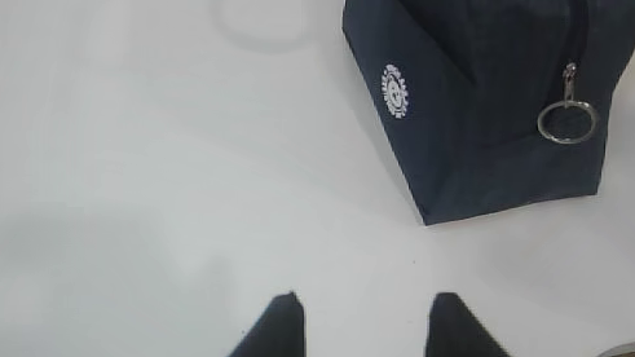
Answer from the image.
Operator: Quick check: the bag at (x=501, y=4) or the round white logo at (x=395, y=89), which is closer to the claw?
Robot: The bag
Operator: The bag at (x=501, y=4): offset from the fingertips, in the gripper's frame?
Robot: Right 0.063 m, then up 0.040 m, then forward 0.193 m
